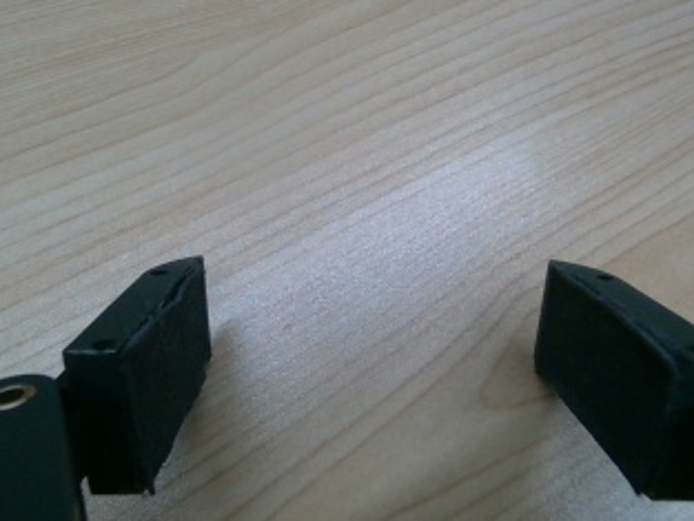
[INFO] depth of pixel column 666, row 205: 129 millimetres
[INFO] depth of pixel column 129, row 149: 131 millimetres
[INFO] depth of pixel column 480, row 413: 100 millimetres
